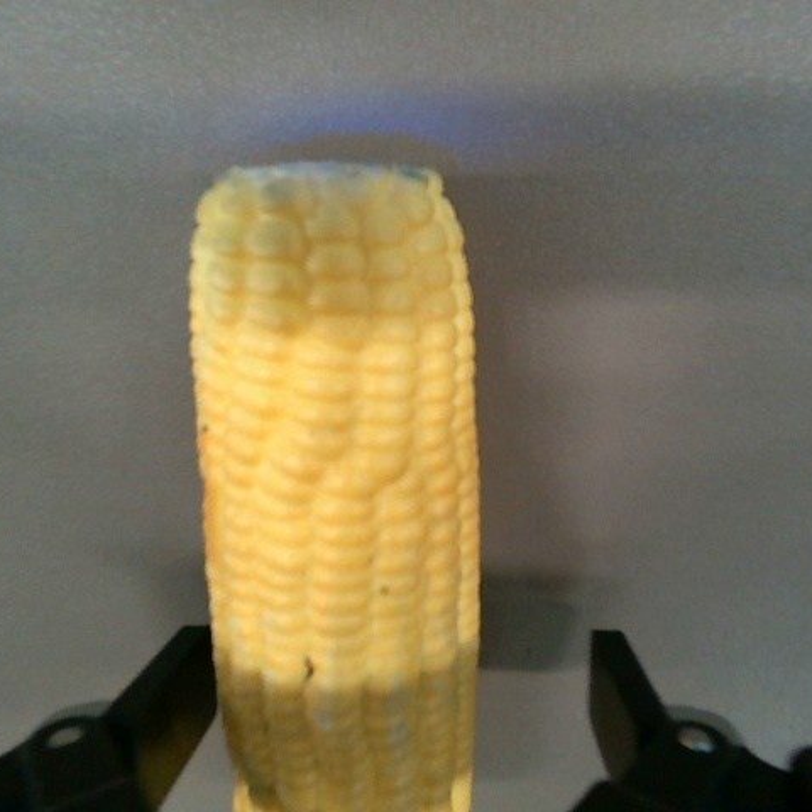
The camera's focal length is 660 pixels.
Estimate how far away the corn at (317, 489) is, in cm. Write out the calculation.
True size ≈ 4.3 cm
Edges: (203, 493), (477, 485)
Size in pixels = √((477 − 203)² + (493 − 485)²) = 274 px
Distance = focal length × true size ÷ size in pixels = 660 × 4.3 ÷ 274 = 10.4 cm
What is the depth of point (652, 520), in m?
0.143
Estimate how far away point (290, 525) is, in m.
0.096
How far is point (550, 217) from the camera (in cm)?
11.7
